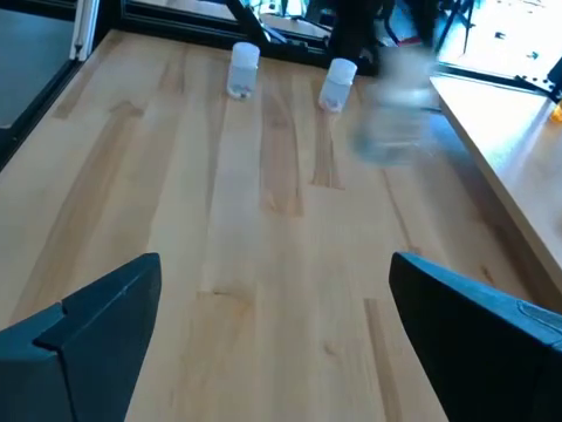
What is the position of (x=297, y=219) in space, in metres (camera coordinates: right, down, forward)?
(0.015, 0.008, 0.357)

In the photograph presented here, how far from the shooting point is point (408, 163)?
0.462m

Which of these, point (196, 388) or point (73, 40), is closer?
point (196, 388)

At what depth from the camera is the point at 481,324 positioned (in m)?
0.076

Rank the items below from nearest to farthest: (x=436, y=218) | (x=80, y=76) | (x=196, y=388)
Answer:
1. (x=196, y=388)
2. (x=436, y=218)
3. (x=80, y=76)

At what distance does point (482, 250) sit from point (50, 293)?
0.376m

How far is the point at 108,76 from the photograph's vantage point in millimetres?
454

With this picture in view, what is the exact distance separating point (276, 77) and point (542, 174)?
1.116ft

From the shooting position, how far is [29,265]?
0.261 m

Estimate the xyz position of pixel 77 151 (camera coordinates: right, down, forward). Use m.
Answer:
(-0.194, -0.056, 0.351)

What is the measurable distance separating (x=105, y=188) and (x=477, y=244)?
1.163ft

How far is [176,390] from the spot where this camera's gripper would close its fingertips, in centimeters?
15.9

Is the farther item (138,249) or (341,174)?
(341,174)

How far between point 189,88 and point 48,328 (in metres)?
0.455

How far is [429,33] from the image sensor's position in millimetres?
261

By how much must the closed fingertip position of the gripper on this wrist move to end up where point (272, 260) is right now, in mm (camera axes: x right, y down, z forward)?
(-10, 22, 207)

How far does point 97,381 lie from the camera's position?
2.69 inches

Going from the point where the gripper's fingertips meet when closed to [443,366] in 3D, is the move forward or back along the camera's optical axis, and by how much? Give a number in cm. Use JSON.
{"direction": "back", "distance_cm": 2.2}

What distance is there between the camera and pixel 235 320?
0.269m

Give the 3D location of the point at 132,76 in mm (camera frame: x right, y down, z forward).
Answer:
(-186, -168, 467)

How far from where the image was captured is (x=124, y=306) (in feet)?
0.259

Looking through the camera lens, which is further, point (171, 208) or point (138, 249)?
point (171, 208)

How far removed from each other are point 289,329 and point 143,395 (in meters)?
0.106

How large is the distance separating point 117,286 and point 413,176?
16.24 inches

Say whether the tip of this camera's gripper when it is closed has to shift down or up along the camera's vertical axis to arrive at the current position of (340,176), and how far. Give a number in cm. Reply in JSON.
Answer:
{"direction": "up", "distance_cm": 5.6}

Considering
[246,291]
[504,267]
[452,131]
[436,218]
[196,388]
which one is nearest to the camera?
[196,388]

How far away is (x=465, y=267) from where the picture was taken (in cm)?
36.1
